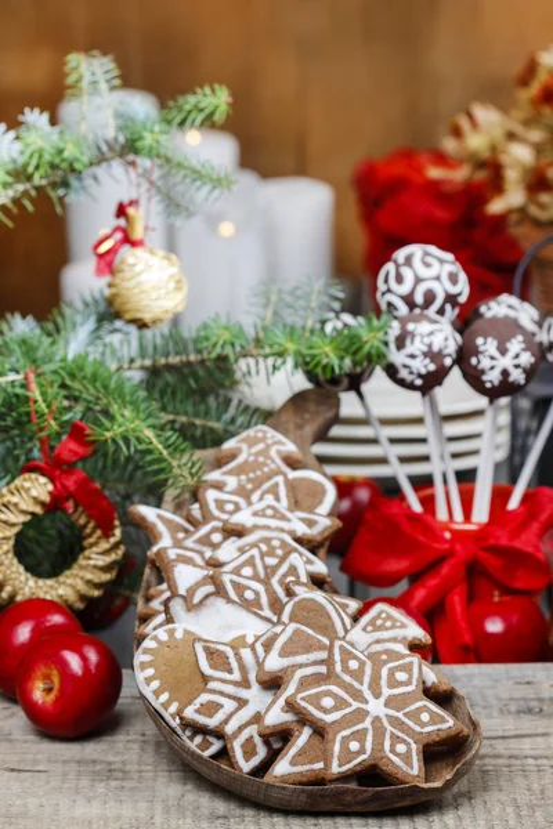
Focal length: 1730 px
Camera-wise, the cake pop at (425, 373) or the white pillar candle at (107, 177), which is closer? Answer in a sentence.
=> The cake pop is in front.
Would the gingerbread cookie at (373, 715) make it through a 1 inch-wide passage? (yes/no)
=> no
Which one is closer up, the white plate at (372, 388) or the gingerbread cookie at (373, 715)? Answer in a sentence.
=> The nearer one is the gingerbread cookie.
